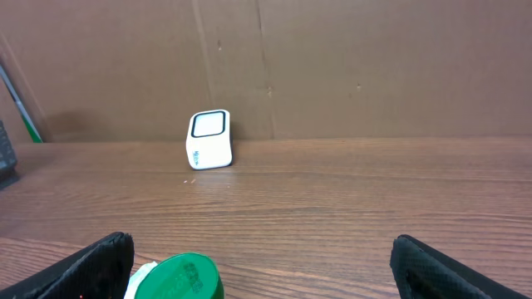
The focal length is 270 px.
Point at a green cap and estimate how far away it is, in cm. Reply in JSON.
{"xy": [184, 278], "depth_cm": 21.6}
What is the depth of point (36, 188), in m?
0.579
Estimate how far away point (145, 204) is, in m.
0.467
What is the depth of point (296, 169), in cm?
51.2
